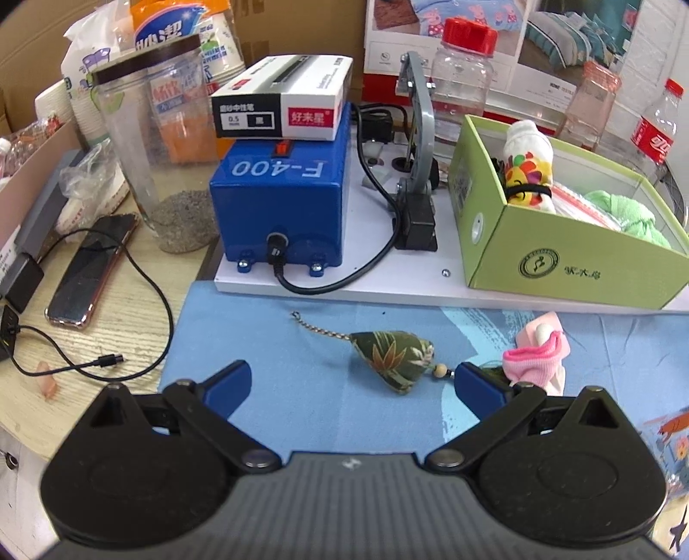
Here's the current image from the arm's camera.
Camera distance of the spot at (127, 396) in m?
0.072 metres

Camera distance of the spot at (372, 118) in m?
0.366 metres

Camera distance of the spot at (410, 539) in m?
0.038 metres

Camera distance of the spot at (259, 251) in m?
0.245 metres

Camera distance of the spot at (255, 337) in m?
0.232 metres

